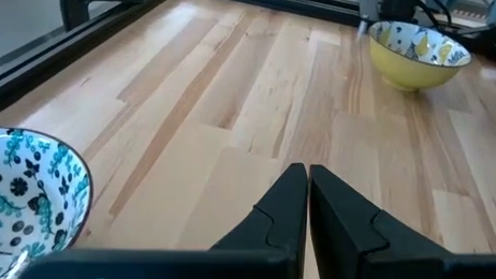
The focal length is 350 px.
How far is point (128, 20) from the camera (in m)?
0.443
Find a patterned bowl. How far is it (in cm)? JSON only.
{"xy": [13, 177], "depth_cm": 19.8}
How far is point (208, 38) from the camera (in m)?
0.451
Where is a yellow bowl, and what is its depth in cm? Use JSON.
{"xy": [425, 65], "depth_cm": 37.2}
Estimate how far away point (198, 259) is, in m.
0.034
